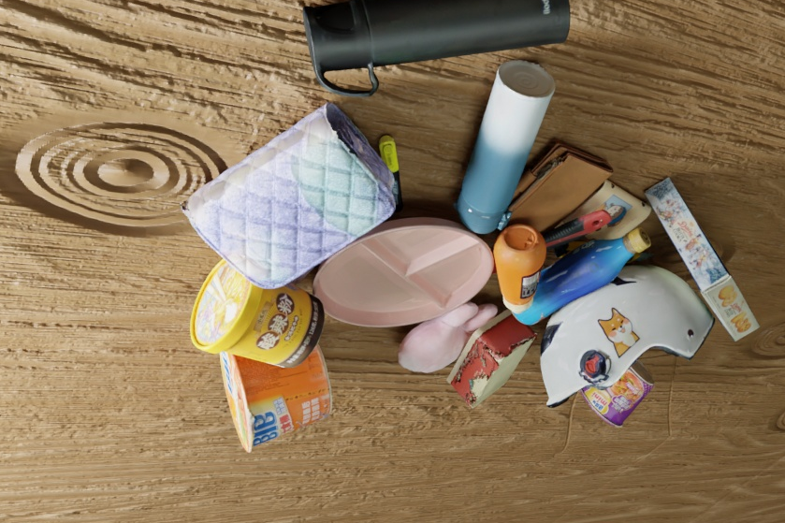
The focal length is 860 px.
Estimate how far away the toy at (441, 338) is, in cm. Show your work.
Edge pixels: (398, 355), (497, 311)
Actual span across the view ~ 15.7 cm
Span in the image = sqrt((497 - 398)**2 + (355 - 311)**2) = 108 px
Distance = focal length * actual span / span in the image = 860 * 15.7 / 108 = 125.0 cm
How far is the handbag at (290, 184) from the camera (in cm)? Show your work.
Edge pixels: (218, 254), (374, 149)
Actual span across the view ~ 20.0 cm
Span in the image = sqrt((374 - 218)**2 + (254 - 149)**2) = 188 px
Distance = focal length * actual span / span in the image = 860 * 20.0 / 188 = 91.5 cm
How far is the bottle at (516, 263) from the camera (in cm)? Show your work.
Edge pixels: (530, 226), (506, 307)
Actual span across the view ~ 11.0 cm
Span in the image = sqrt((530 - 506)**2 + (307 - 226)**2) = 84 px
Distance = focal length * actual span / span in the image = 860 * 11.0 / 84 = 112.6 cm
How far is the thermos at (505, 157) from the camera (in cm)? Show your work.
Edge pixels: (531, 61), (473, 232)
Actual span across the view ~ 20.5 cm
Span in the image = sqrt((531 - 473)**2 + (232 - 61)**2) = 181 px
Distance = focal length * actual span / span in the image = 860 * 20.5 / 181 = 97.4 cm
